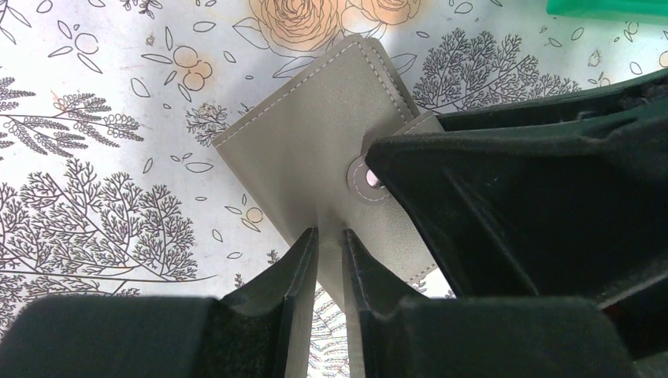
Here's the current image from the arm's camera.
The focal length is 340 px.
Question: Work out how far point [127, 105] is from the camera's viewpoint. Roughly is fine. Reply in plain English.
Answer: The estimated depth of point [127, 105] from the camera is 14 cm.

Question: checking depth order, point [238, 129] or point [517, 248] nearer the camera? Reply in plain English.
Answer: From the camera's viewpoint, the closer of point [238, 129] and point [517, 248] is point [517, 248].

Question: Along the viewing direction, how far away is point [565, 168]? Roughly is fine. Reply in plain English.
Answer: The camera is separated from point [565, 168] by 8 cm.

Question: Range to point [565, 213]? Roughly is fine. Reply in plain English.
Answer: The depth of point [565, 213] is 8 cm.

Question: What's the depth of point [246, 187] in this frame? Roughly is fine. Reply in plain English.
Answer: The camera is separated from point [246, 187] by 14 cm.

